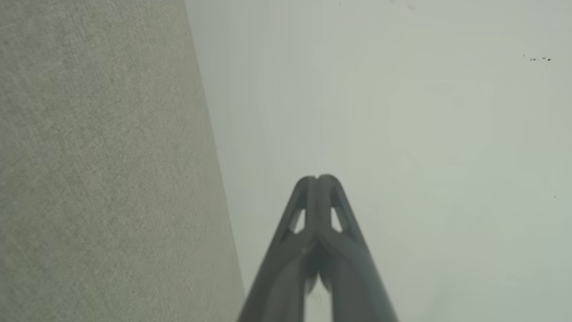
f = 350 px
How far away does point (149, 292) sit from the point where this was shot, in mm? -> 259 mm from the camera.
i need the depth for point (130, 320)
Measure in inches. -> Looks like 9.4 in.
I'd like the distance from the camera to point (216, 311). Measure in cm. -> I'd estimate 38.1 cm.
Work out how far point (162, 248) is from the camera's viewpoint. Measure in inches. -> The camera is 10.8 in from point (162, 248).
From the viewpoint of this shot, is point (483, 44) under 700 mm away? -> yes
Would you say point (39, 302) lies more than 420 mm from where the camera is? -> no
